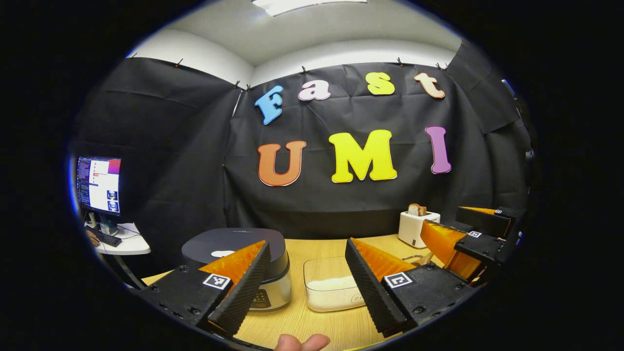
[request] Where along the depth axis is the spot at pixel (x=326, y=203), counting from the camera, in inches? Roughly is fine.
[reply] 30in.
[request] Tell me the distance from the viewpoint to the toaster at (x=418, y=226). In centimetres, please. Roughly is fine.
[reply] 47cm.
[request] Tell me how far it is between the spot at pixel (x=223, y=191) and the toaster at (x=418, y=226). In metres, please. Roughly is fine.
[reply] 1.13m.
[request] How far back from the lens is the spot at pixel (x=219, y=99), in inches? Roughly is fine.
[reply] 35in.
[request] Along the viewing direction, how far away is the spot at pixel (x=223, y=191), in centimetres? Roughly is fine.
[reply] 94cm.
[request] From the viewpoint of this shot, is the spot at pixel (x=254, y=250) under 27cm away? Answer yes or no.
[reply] Yes.
